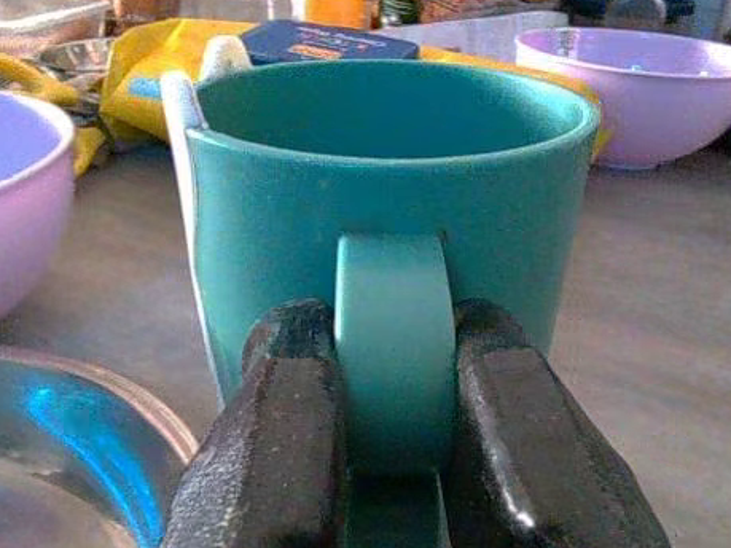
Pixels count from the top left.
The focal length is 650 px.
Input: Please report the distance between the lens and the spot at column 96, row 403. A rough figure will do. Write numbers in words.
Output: Fifteen centimetres
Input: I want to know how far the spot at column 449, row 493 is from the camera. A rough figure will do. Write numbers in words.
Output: Eight centimetres
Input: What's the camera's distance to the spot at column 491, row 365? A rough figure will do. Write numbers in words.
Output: Seven centimetres
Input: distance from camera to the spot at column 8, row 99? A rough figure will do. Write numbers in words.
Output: Twenty-four centimetres
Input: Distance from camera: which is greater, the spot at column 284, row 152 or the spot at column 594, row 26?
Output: The spot at column 594, row 26
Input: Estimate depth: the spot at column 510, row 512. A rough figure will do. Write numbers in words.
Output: Six centimetres
